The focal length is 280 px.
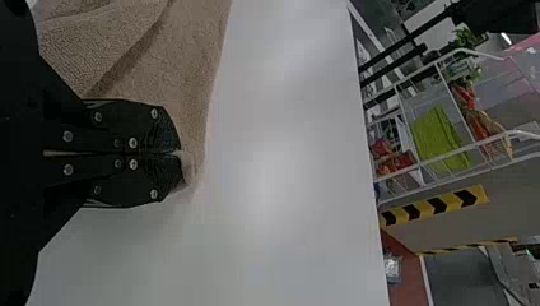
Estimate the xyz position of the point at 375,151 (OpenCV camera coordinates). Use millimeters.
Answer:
(656, -5, 1796)

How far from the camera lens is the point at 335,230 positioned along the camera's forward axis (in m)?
0.376

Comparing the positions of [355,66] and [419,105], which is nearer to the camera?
[355,66]

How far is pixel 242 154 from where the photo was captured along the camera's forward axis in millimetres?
305

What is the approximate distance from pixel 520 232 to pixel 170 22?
2.843 meters

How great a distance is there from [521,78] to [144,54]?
8.603 ft

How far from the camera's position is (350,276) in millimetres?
359

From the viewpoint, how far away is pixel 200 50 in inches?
12.14

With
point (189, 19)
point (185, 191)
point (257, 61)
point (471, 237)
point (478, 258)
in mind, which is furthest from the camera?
point (478, 258)

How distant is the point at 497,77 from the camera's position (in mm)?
2044

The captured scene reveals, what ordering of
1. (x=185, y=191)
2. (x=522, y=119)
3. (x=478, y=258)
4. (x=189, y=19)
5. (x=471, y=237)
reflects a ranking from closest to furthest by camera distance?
(x=185, y=191) → (x=189, y=19) → (x=522, y=119) → (x=471, y=237) → (x=478, y=258)

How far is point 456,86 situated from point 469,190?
76.3 cm

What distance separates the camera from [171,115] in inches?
9.71

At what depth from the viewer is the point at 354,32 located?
15.536 feet

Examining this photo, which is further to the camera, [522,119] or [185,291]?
[522,119]

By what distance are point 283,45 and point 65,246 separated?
43.9cm

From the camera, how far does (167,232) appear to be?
0.211 metres

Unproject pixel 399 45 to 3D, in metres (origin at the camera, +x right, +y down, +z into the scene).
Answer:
(0.992, -0.845, 2.179)

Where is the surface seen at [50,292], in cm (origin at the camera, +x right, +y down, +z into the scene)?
(-12.4, 7.8, 15.2)

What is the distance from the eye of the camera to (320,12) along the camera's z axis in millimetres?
756

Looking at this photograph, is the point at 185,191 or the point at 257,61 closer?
the point at 185,191

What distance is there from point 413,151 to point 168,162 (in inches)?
68.31

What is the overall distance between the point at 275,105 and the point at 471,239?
8.682ft
